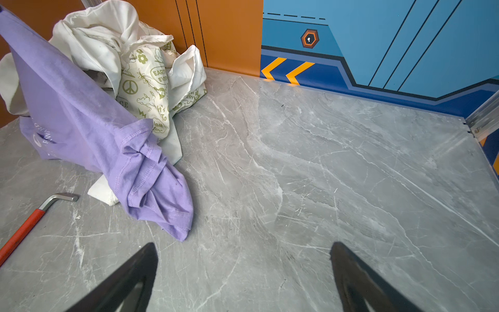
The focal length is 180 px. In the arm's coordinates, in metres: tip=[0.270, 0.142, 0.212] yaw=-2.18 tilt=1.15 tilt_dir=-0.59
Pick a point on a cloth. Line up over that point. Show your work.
Cloth: at (78, 128)
Spot straight below the gripper: (247, 282)
Offset right in the image ≈ -0.266 m
Offset up in the image ≈ 0.185 m
Image right, in the arm's axes = (cos(yaw), sin(yaw)) = (cos(-2.18), sin(-2.18)) = (-0.572, -0.820)
Image up, in the arm's axes = (-sin(yaw), cos(yaw)) = (0.820, -0.572)
Move = offset right × image right + offset up × image up = -0.266 × (-0.572, -0.820) + 0.185 × (0.820, -0.572) = (0.304, 0.112) m
Target = tip + move = (0.270, 0.142) + (0.304, 0.112) = (0.574, 0.254) m
Length of the move = √(0.304² + 0.112²) = 0.324 m
Lined up before the move (within 0.02 m)? 0.324 ≥ 0.02, so no
